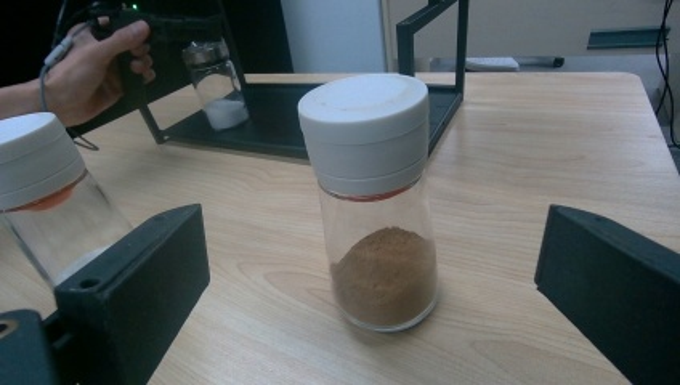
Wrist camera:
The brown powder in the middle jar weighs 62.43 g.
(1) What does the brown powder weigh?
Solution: The brown powder weighs 62.43 g.
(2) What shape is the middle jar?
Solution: It is a cylinder, with a round lid on top.
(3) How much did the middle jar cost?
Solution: The photo doesn't show what the jar cost, so I can't tell.
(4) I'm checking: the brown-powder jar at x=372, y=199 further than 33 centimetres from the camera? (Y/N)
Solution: N.
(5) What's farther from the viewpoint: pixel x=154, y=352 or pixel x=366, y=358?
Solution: pixel x=366, y=358
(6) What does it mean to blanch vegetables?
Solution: Boil briefly, then chill in ice water.
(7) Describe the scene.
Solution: Clear jars with powder inside stand around a light wood-grain table, with dark gripper jaws reaching in from both sides. A dark frame sits at the back, with another jar at it. A hand holding a dark device is visible at the upper left.
